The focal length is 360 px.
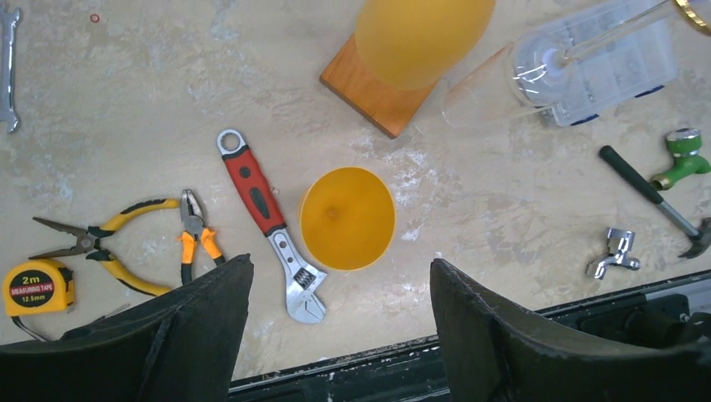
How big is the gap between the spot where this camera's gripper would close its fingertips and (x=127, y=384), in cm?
9.0

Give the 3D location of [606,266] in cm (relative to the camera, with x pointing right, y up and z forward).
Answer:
(36.4, -9.3, 52.8)

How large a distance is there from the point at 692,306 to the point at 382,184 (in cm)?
62.0

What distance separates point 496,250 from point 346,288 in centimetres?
21.8

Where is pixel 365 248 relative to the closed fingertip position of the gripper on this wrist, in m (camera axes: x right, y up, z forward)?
(0.012, -0.015, 0.173)

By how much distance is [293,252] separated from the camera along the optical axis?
43.8 cm

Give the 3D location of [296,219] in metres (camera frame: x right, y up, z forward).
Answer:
(-0.081, -0.018, 0.449)

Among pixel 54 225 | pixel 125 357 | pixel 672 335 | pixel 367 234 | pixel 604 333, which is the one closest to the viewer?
pixel 125 357

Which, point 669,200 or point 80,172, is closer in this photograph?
point 80,172

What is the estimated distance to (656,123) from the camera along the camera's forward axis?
0.557m

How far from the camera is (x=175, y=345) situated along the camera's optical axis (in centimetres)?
8.3

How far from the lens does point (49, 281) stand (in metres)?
0.380

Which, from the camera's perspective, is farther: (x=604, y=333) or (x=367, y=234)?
(x=604, y=333)

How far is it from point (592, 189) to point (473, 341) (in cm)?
54.7

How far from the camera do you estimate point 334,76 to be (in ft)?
1.426

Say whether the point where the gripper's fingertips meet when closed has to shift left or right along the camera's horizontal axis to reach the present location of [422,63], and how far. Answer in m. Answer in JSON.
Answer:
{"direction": "right", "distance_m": 0.049}

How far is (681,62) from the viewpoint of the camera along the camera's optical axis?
56.4 cm

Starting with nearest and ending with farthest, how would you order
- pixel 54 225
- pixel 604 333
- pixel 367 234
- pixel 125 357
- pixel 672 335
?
1. pixel 125 357
2. pixel 367 234
3. pixel 54 225
4. pixel 672 335
5. pixel 604 333

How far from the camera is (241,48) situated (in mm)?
432

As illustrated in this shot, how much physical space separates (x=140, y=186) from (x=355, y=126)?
26.4cm

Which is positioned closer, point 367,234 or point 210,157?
point 367,234

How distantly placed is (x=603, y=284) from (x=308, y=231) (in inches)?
19.09

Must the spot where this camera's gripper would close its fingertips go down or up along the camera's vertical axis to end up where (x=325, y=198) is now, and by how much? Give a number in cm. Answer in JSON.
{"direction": "up", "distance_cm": 2.9}

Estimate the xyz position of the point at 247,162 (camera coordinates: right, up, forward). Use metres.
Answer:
(-0.133, 0.049, 0.422)

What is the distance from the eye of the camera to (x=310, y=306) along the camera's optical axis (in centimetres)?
44.1

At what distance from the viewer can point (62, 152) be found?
396 mm

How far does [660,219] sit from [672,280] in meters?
0.102
